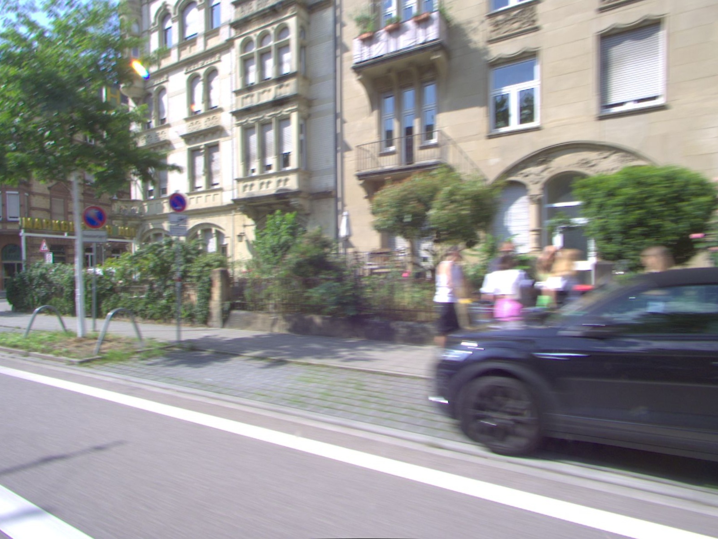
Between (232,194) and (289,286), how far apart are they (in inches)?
427

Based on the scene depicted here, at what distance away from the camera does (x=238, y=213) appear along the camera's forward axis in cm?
1991

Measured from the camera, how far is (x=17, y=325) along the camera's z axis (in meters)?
13.4

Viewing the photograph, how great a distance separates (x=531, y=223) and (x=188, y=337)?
1033 centimetres

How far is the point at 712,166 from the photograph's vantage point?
11052 mm

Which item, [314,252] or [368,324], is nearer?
[368,324]

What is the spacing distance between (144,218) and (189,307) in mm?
13241

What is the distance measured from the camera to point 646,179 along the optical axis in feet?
28.6

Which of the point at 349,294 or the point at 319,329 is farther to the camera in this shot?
the point at 349,294

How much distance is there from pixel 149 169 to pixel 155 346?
13.4 ft

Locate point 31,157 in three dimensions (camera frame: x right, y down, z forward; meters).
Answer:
(-5.84, -1.90, 7.93)

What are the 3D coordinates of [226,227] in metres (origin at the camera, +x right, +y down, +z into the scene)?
(-6.15, -1.84, 20.52)

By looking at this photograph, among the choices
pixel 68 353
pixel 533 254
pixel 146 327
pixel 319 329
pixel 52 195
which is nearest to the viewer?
pixel 68 353

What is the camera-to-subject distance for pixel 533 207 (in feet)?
44.0

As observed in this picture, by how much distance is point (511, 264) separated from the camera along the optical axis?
576 cm

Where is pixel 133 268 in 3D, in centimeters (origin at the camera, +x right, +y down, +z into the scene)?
(-716, -3, 1404)

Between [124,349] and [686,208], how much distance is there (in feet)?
36.7

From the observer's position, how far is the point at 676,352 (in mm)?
3084

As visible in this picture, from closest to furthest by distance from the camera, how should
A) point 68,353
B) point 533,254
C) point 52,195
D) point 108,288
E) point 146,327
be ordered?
point 68,353 → point 146,327 → point 533,254 → point 108,288 → point 52,195

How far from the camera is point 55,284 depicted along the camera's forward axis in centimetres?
1716

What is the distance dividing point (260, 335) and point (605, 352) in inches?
327

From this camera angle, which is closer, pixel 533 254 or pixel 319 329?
pixel 319 329

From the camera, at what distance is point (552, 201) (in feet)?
43.8
